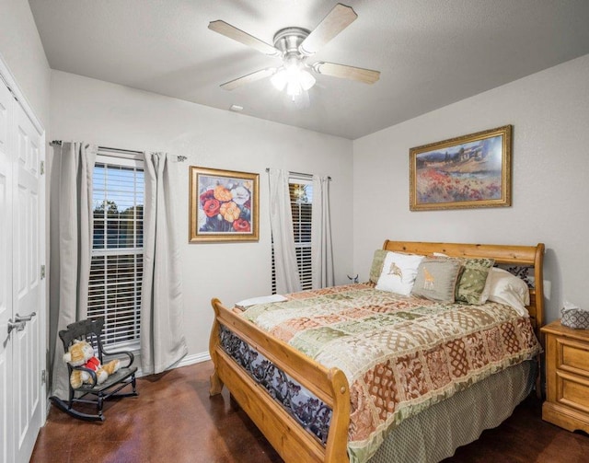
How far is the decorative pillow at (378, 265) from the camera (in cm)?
361.7
